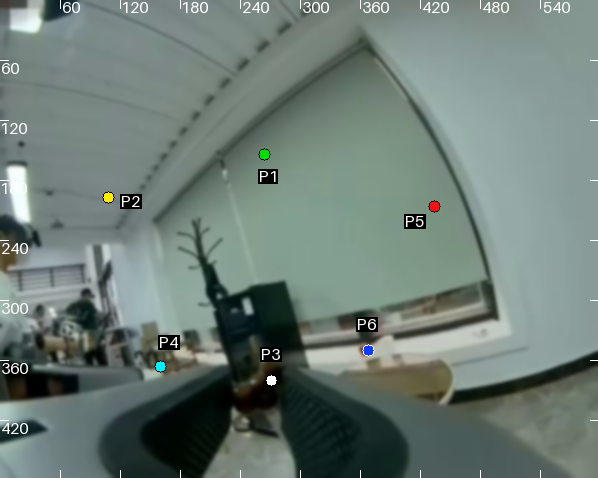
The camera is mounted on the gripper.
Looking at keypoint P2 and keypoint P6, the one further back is keypoint P2.
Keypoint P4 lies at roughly 2.05 metres from the camera.
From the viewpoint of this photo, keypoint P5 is 1.32 metres away.
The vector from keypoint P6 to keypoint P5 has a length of 1.04 metres.
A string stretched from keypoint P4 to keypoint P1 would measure 2.71 metres.
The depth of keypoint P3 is 0.09 metres.
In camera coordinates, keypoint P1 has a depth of 1.98 metres.
